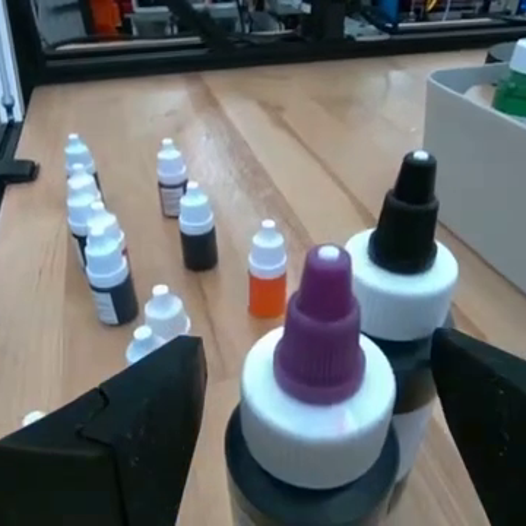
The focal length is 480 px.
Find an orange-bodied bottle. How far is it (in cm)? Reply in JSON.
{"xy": [268, 243], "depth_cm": 21.2}
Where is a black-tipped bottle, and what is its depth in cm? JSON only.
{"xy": [405, 265], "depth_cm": 10.0}
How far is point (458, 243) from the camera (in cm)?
28.3
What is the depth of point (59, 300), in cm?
24.2
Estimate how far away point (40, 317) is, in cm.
23.1
